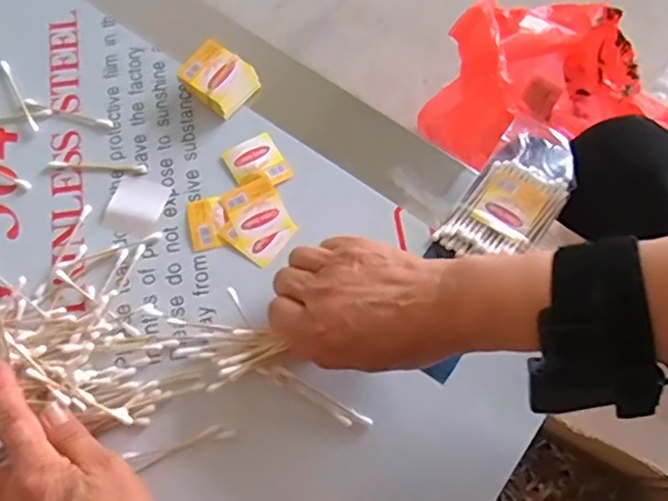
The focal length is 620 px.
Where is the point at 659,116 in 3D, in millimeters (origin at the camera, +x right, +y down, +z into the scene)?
(411, -169, 788)

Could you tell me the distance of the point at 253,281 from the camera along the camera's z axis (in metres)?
0.436

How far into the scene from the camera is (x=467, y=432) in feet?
1.367

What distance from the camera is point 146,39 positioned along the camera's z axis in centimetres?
50.4

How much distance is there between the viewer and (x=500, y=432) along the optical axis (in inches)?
16.27

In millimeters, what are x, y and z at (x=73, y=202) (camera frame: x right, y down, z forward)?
(-190, -35, 457)

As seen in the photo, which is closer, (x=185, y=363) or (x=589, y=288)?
(x=589, y=288)

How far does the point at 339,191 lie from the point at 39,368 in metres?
0.234

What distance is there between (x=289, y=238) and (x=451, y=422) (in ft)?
0.554

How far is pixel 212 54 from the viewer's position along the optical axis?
47.2 cm

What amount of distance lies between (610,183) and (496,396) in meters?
0.179

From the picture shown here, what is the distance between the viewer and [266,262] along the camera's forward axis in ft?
1.448

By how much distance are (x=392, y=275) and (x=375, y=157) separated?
13.1 centimetres

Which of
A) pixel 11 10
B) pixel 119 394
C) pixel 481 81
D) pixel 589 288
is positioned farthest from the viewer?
pixel 481 81

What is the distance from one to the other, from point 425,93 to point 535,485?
610mm

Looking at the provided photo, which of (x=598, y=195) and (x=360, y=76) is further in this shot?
(x=360, y=76)

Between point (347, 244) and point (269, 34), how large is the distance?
30.97 inches

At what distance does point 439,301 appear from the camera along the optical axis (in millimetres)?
351

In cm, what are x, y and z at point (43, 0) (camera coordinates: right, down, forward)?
(-23.9, -20.5, 51.3)

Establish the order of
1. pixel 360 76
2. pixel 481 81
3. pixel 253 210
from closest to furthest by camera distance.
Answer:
pixel 253 210 → pixel 481 81 → pixel 360 76

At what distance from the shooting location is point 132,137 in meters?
0.475

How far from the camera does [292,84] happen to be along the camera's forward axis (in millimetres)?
490

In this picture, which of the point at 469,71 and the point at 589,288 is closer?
the point at 589,288
